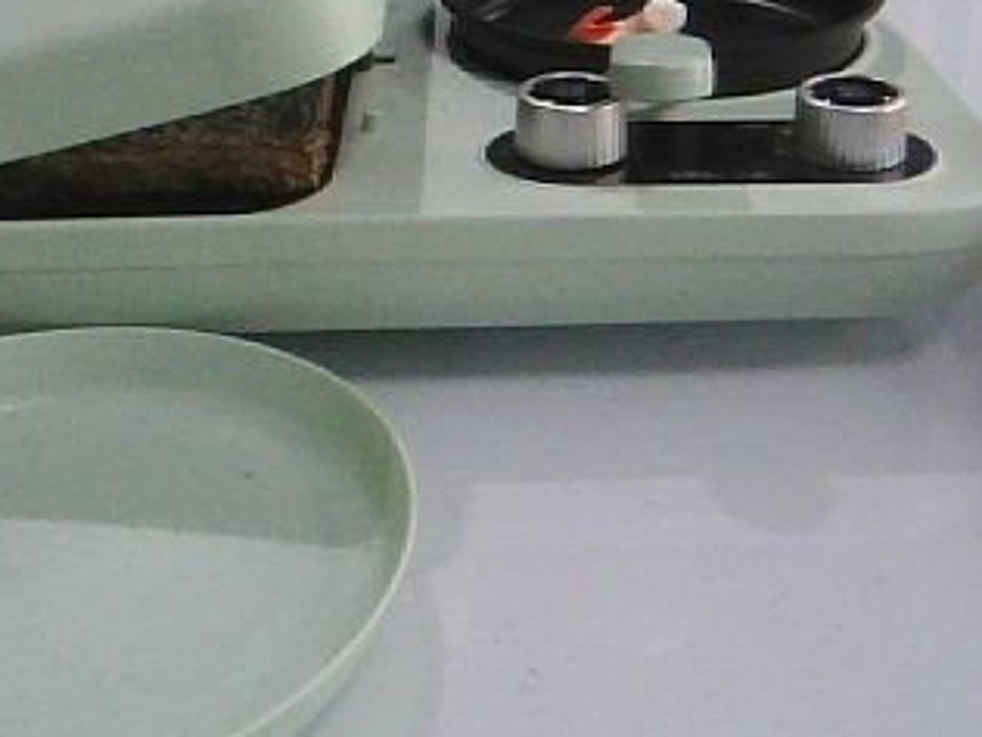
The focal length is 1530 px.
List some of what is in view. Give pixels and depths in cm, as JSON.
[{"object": "black round frying pan", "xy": [778, 10], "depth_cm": 61.2}, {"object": "green breakfast maker base", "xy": [433, 219], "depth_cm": 42.7}, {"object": "green round plate", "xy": [17, 601], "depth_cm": 35.3}]
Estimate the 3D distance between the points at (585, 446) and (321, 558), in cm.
9.0
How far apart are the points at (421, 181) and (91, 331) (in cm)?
10.3
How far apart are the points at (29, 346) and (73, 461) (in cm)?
4.2
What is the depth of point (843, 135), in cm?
44.4
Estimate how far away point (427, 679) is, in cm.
34.4
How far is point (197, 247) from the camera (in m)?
0.421
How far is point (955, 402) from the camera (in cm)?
44.8
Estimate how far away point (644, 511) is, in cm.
40.0
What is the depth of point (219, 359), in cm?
42.9
